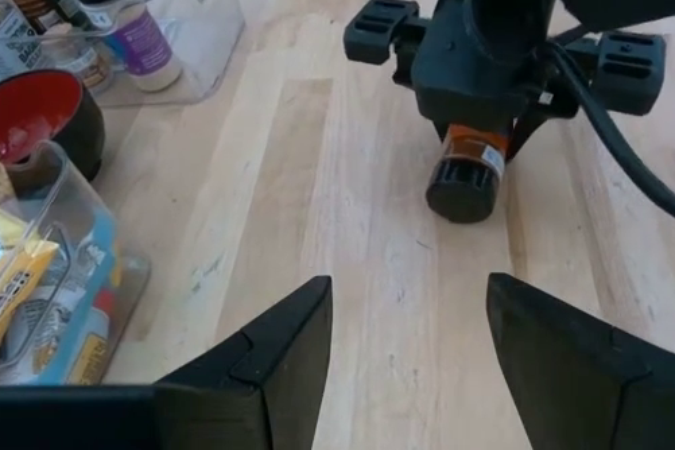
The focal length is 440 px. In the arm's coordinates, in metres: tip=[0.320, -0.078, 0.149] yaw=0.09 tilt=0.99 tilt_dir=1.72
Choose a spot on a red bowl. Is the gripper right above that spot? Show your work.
Red bowl: at (37, 107)
Where the gripper would land: (410, 420)
Offset right in the image ≈ -0.298 m
Offset up in the image ≈ 0.236 m
Image right, in the arm's axes = (cos(yaw), sin(yaw)) = (cos(0.09), sin(0.09)) = (0.996, 0.090)
Image up, in the arm's axes = (-sin(yaw), cos(yaw)) = (-0.090, 0.996)
Move = offset right × image right + offset up × image up = -0.298 × (0.996, 0.090) + 0.236 × (-0.090, 0.996) = (-0.318, 0.208) m
Target = tip + move = (0.320, -0.078) + (-0.318, 0.208) = (0.002, 0.130) m
Length of the move = √((-0.318)² + 0.208²) = 0.380 m
Lined up (within 0.02 m)? 0.380 ≥ 0.02, so no
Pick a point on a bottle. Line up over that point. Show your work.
Bottle: at (472, 166)
Where the gripper would land: (410, 420)
Offset right in the image ≈ 0.045 m
Offset up in the image ≈ 0.131 m
Image right, in the arm's axes = (cos(yaw), sin(yaw)) = (cos(0.09), sin(0.09)) = (0.996, 0.090)
Image up, in the arm's axes = (-sin(yaw), cos(yaw)) = (-0.090, 0.996)
Move = offset right × image right + offset up × image up = 0.045 × (0.996, 0.090) + 0.131 × (-0.090, 0.996) = (0.033, 0.135) m
Target = tip + move = (0.320, -0.078) + (0.033, 0.135) = (0.353, 0.057) m
Length of the move = √(0.033² + 0.135²) = 0.139 m
Lined up before the move (within 0.02 m)? 0.139 ≥ 0.02, so no
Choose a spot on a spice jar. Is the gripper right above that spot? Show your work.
Spice jar: at (76, 58)
Where the gripper would land: (410, 420)
Offset right in the image ≈ -0.295 m
Offset up in the image ≈ 0.309 m
Image right, in the arm's axes = (cos(yaw), sin(yaw)) = (cos(0.09), sin(0.09)) = (0.996, 0.090)
Image up, in the arm's axes = (-sin(yaw), cos(yaw)) = (-0.090, 0.996)
Move = offset right × image right + offset up × image up = -0.295 × (0.996, 0.090) + 0.309 × (-0.090, 0.996) = (-0.322, 0.281) m
Target = tip + move = (0.320, -0.078) + (-0.322, 0.281) = (-0.002, 0.203) m
Length of the move = √((-0.322)² + 0.281²) = 0.427 m
Lined up (within 0.02 m)? 0.427 ≥ 0.02, so no
